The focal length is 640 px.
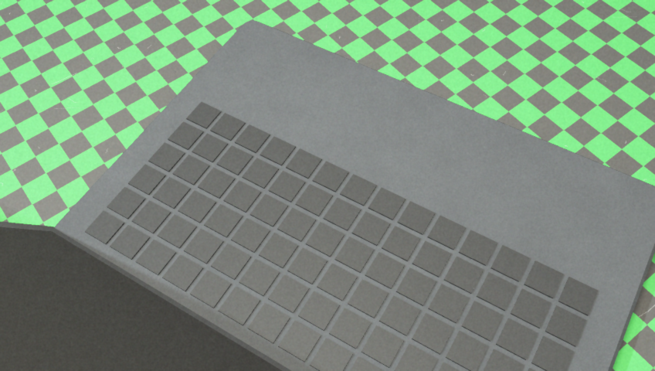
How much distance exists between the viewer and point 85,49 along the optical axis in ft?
1.520

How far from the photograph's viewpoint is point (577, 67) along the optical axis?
0.440 meters

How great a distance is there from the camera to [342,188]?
0.378m

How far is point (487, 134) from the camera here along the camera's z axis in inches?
15.62

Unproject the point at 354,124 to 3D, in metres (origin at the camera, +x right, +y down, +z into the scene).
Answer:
(0.017, -0.038, 0.404)

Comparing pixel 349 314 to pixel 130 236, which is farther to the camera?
pixel 130 236

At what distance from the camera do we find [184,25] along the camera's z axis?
0.474 metres

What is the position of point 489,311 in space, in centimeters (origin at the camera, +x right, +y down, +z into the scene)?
(8.4, 6.6, 33.3)

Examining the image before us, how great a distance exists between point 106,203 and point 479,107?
0.800ft

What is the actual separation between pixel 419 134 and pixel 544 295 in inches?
4.81

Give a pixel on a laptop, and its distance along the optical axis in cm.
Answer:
(328, 236), 36.0 cm

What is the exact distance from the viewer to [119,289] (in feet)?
1.033

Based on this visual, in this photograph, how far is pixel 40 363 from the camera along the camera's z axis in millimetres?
205

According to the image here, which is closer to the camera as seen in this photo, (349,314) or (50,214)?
(349,314)

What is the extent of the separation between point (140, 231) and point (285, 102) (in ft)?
0.405

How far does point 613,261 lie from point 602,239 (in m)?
0.014

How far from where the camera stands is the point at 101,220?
1.214 ft

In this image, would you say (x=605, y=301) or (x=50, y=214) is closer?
(x=605, y=301)
